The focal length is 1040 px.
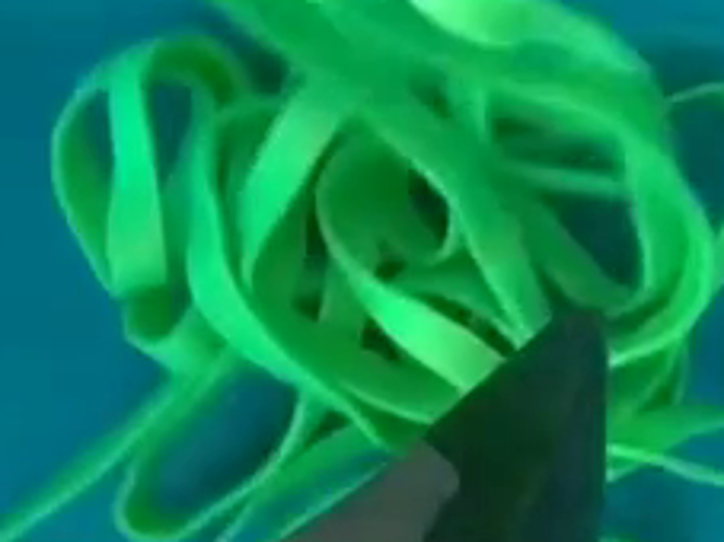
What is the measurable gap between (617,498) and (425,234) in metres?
0.05

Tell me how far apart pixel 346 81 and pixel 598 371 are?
0.175 feet

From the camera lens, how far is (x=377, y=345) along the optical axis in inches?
5.34

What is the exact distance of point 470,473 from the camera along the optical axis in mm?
70

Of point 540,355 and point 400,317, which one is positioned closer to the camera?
point 540,355

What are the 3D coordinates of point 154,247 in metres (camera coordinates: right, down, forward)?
(-0.023, -0.003, 0.132)

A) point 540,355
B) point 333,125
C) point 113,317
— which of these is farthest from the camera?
point 113,317

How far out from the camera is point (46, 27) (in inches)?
5.54

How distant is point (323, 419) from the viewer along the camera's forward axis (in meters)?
0.15

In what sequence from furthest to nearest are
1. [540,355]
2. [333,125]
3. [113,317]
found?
[113,317], [333,125], [540,355]

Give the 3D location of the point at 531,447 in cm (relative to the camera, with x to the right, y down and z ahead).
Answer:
(1.2, 1.2, 7.3)

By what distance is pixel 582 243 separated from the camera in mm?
139

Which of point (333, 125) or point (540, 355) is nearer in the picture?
point (540, 355)

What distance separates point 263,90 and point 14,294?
41 millimetres

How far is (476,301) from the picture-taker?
0.425 ft

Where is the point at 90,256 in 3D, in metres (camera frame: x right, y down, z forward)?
(-0.032, -0.002, 0.138)

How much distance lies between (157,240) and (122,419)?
0.101 ft

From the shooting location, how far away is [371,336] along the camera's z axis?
0.443 ft

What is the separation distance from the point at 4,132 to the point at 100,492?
49 mm

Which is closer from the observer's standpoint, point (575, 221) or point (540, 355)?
point (540, 355)

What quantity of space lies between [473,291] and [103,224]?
46mm

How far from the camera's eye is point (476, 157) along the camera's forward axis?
0.420 feet

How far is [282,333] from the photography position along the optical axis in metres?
0.13
